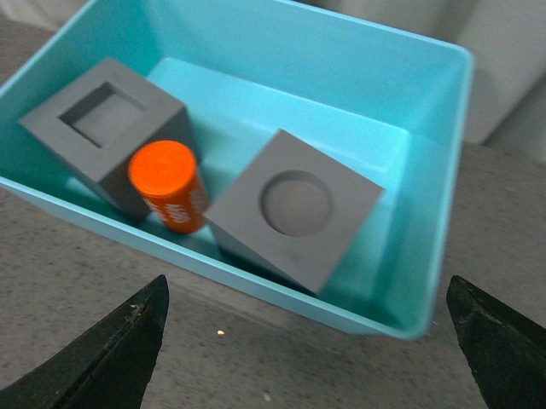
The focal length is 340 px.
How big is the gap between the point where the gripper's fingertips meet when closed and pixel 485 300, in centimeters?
4.9

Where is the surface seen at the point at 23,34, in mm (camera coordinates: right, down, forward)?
(-302, -210, 407)

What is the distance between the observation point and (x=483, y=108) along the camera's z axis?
322 mm

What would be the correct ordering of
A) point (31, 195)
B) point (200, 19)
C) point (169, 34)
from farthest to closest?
point (169, 34), point (200, 19), point (31, 195)

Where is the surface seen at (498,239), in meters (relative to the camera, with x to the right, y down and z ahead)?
(0.207, 0.029, 0.310)

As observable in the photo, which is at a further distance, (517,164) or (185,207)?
(517,164)

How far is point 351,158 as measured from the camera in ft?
1.118

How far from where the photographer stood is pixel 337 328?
263 millimetres

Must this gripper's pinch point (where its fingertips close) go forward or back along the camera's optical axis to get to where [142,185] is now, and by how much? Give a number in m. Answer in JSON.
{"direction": "forward", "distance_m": 0.131}

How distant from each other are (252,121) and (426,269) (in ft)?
0.766

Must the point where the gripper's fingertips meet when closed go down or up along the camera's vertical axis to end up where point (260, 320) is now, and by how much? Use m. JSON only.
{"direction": "down", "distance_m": 0.068}

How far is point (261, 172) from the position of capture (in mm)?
239

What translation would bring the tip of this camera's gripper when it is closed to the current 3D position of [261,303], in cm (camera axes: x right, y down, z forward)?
(-1.8, 5.6, 17.8)

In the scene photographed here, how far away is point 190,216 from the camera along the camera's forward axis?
27.0cm

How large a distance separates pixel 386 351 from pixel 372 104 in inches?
9.22

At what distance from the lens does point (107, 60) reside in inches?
11.17

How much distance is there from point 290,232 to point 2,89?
231mm

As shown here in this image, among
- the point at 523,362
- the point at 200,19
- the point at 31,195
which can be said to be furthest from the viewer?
the point at 200,19

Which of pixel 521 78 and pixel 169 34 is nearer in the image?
pixel 521 78

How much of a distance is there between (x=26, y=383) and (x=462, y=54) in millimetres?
327

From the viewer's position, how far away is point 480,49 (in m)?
0.281

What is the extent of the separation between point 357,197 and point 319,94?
0.172m

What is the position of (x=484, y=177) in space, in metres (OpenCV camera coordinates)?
(0.212, -0.031, 0.339)

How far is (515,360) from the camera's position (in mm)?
76

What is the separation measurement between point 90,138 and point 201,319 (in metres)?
0.168

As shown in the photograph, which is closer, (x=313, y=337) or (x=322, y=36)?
(x=313, y=337)

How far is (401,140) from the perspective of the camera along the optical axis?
35.3cm
